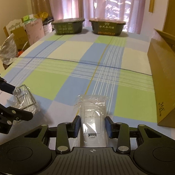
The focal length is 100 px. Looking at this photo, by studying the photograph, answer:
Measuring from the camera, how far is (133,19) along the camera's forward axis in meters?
1.112

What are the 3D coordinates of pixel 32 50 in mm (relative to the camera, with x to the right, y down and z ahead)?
(-284, -193, 454)

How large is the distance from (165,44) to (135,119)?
0.202m

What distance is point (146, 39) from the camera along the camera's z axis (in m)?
0.520

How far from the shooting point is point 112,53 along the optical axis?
381 mm

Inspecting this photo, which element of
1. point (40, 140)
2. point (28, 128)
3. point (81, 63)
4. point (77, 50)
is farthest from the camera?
point (77, 50)

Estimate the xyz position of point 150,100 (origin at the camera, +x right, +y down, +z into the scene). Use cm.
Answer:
(16.1, 3.0, 22.8)

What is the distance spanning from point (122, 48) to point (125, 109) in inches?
11.99

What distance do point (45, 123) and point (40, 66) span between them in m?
0.232

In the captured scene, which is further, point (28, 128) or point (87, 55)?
point (87, 55)

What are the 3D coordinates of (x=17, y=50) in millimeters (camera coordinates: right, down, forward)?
(-823, -443, 967)

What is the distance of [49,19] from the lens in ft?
4.078

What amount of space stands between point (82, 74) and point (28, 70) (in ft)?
0.701

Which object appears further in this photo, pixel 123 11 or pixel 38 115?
pixel 123 11

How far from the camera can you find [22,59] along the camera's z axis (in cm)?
40.5

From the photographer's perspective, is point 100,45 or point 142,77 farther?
point 100,45

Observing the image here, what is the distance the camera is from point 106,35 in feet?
1.727

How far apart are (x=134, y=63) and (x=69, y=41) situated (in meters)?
0.325

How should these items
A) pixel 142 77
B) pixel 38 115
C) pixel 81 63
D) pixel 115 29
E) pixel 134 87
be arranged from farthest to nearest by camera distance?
pixel 115 29
pixel 81 63
pixel 142 77
pixel 134 87
pixel 38 115

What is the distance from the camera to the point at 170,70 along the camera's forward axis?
0.522 feet

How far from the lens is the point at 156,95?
230mm

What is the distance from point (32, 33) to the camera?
1.000 meters

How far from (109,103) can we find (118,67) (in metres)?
0.144
